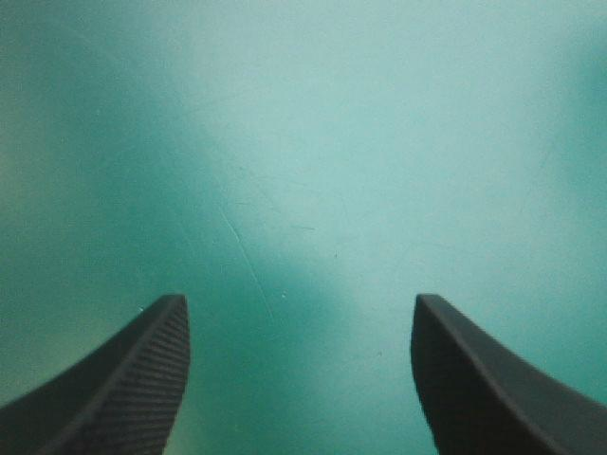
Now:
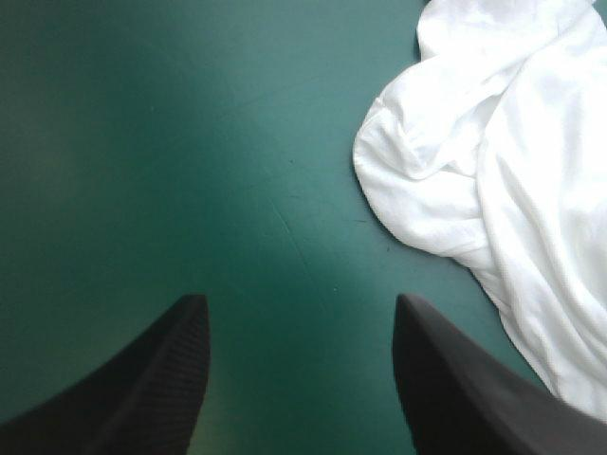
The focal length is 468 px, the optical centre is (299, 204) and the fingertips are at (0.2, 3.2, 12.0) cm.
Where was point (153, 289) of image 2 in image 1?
[96, 298]
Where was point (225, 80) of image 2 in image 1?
[174, 85]
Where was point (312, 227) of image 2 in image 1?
[261, 234]
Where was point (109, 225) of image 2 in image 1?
[49, 232]
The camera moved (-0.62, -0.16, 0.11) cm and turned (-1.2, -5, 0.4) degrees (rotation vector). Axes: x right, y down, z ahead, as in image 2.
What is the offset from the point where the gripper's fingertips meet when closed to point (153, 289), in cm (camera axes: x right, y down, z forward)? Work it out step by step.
Match in image 1: (96, 298)
Lens distortion: small, but the shift is too small to rely on once the turn is undone
Estimated depth ≈ 29.6 cm
Right of the camera = (x - centre x) * depth / focal length = (153 - 299) * 29.6 / 468 = -9.2 cm
Down from the camera = (y - centre y) * depth / focal length = (289 - 204) * 29.6 / 468 = 5.4 cm
From the fingertips = (right, down, depth) - fingertips = (-9.2, 5.4, 29.6) - (0.2, 3.2, 12.0) = (-9.4, 2.2, 17.6) cm
Would the fingertips close on that exact spot? no
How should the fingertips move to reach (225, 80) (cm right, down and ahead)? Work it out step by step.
Match in image 1: (174, 85)
Lens distortion: small, but the shift is too small to rely on once the turn is undone
Estimated depth ≈ 31.1 cm
Right of the camera = (x - centre x) * depth / focal length = (225 - 299) * 31.1 / 468 = -4.9 cm
Down from the camera = (y - centre y) * depth / focal length = (80 - 204) * 31.1 / 468 = -8.2 cm
From the fingertips = (right, down, depth) - fingertips = (-4.9, -8.2, 31.1) - (0.2, 3.2, 12.0) = (-5.1, -11.4, 19.1) cm
Would the fingertips close on that exact spot? no
